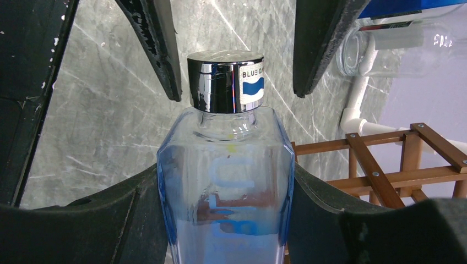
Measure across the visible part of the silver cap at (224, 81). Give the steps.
Actual size ≈ 3.1 cm
Edges: (189, 82), (264, 81)
Apparent size = √((264 - 189)² + (82 - 81)²) = 75 px
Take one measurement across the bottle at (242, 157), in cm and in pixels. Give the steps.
Actual size ≈ 6.1 cm
Edges: (157, 157), (294, 157)
Apparent size = 294 - 157 = 137 px
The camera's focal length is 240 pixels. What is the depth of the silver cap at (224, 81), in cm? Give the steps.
Distance from the camera = focal length · actual size / apparent size = 240 · 3.1 / 75 = 9.9 cm
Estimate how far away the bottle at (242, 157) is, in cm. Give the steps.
Distance from the camera = focal length · actual size / apparent size = 240 · 6.1 / 137 = 10.7 cm
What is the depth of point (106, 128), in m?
0.237
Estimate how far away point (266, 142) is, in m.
0.102
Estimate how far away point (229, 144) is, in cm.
10.0
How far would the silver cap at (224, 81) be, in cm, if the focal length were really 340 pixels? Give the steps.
Distance from the camera = focal length · actual size / apparent size = 340 · 3.1 / 75 = 14.1 cm
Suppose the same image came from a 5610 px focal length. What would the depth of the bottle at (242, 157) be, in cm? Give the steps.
Distance from the camera = focal length · actual size / apparent size = 5610 · 6.1 / 137 = 249.8 cm
